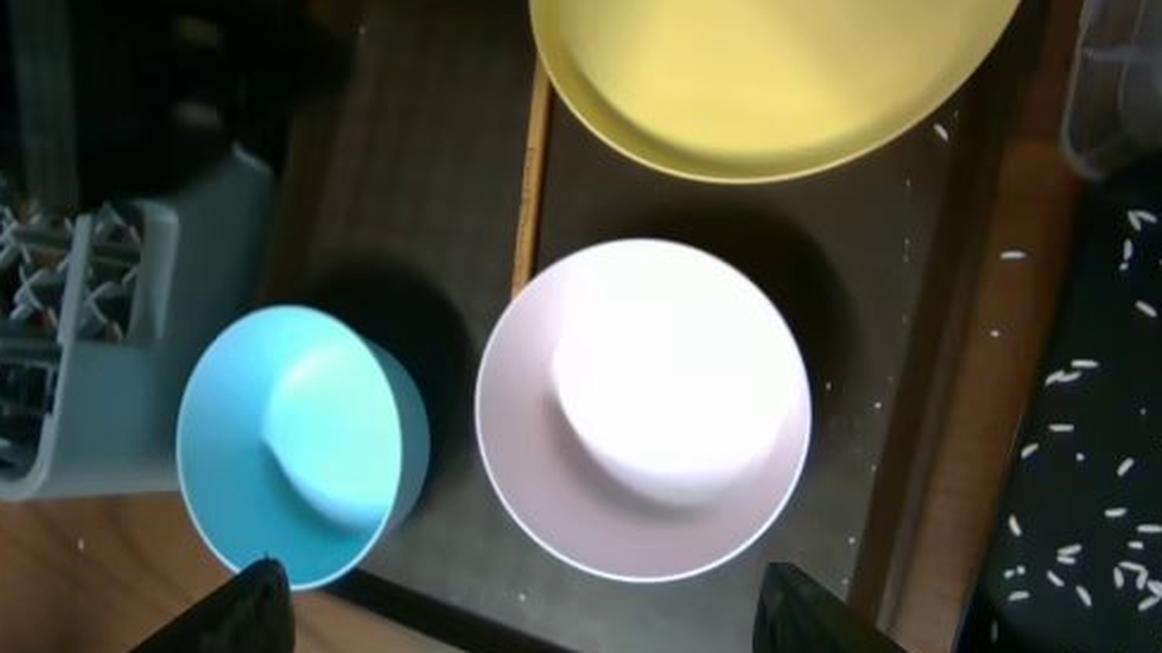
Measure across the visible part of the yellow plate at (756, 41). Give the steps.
True span ≈ 16.5 cm
Edge pixels: (539, 51), (986, 51)
Span in pixels = 986 − 539 = 447 px
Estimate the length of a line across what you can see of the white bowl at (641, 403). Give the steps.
True span ≈ 12.0 cm
Edge pixels: (644, 241), (644, 580)
Span in pixels = 580 − 241 = 339 px
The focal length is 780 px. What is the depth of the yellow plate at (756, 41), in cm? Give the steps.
Distance from the camera = focal length × true span / span in pixels = 780 × 16.5 / 447 = 28.8 cm
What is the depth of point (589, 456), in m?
0.315
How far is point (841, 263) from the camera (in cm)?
29.2
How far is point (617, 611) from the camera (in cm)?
31.6
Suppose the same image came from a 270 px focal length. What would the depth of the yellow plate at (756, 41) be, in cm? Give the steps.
Distance from the camera = focal length × true span / span in pixels = 270 × 16.5 / 447 = 10.0 cm
